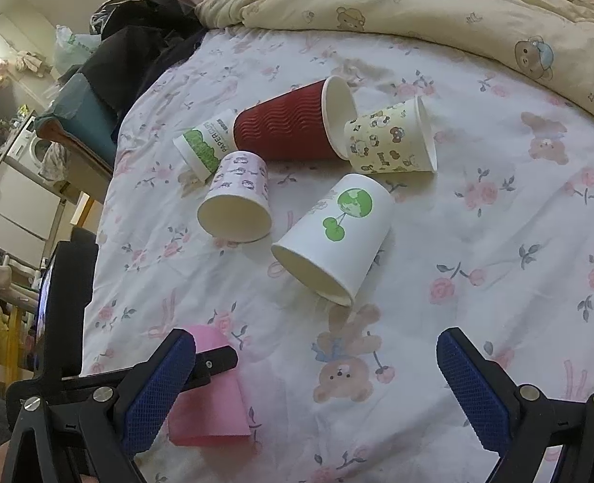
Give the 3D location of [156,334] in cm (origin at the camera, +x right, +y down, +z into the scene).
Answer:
(-15.6, 10.1, 29.0)

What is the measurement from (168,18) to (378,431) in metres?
1.282

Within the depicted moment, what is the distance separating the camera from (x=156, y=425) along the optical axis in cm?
7.4

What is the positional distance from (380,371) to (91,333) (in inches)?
14.33

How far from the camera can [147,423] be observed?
0.069 m

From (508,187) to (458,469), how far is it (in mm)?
218

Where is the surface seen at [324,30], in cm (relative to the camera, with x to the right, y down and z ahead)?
(4.3, -37.9, 43.3)

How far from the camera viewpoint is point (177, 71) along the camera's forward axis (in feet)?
1.992

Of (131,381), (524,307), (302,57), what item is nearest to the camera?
(131,381)

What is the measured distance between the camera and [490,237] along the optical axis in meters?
0.192

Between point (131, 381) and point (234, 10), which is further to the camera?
point (234, 10)

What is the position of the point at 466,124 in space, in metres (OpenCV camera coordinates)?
(0.163, -0.116, 0.238)

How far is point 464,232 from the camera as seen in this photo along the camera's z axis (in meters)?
0.207

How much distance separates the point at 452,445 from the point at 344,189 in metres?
0.193

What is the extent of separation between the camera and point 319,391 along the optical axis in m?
0.200

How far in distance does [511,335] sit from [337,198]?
15.6 cm

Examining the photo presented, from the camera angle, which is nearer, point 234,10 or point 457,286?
point 457,286

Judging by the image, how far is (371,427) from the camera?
16.6cm

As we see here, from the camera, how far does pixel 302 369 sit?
8.43 inches

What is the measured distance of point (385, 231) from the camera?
20.9 cm

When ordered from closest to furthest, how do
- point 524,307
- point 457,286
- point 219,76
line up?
point 524,307
point 457,286
point 219,76

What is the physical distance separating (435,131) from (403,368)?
0.711 feet

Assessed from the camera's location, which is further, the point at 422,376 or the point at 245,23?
the point at 245,23
